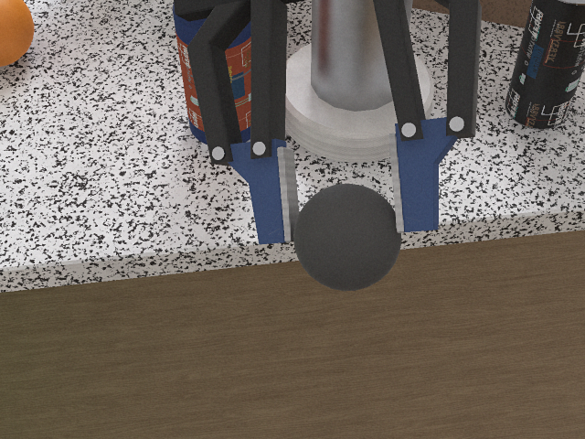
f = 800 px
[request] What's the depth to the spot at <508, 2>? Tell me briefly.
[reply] Somewhere near 751 millimeters.
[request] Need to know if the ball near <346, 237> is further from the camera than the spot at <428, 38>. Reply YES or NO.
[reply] NO.
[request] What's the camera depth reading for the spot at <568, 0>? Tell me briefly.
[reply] Around 577 millimeters.
